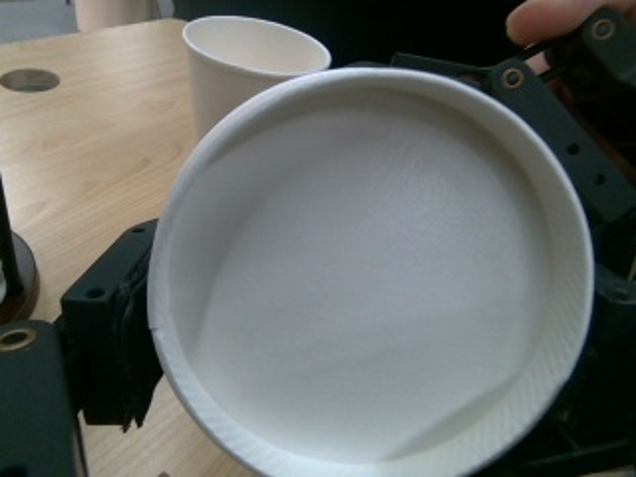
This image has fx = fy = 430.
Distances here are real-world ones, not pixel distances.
The distance separating the spot at pixel (352, 404) and the spot at pixel (233, 243) is roughly 39 mm.
distance from the spot at pixel (549, 213) to the spot at pixel (384, 235) is roughly 30 mm
The depth of the spot at pixel (96, 448) is 173 mm.
The range from the camera to the spot at pixel (384, 235) is 84 mm.
